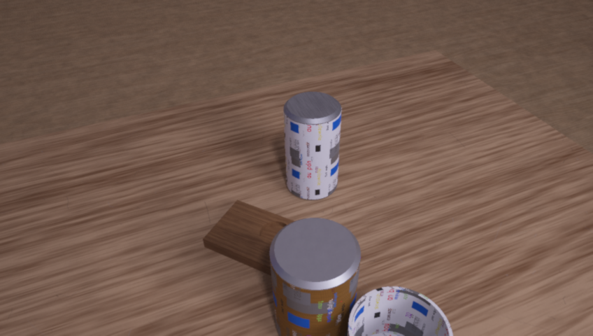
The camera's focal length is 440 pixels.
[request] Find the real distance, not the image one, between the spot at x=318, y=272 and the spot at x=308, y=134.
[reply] 189mm
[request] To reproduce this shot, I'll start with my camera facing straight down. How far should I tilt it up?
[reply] 50 deg
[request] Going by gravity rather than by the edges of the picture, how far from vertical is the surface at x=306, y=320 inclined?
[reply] 0 deg
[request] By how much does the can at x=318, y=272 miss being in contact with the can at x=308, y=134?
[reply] 127mm
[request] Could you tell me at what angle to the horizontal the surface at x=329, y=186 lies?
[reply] 90 deg
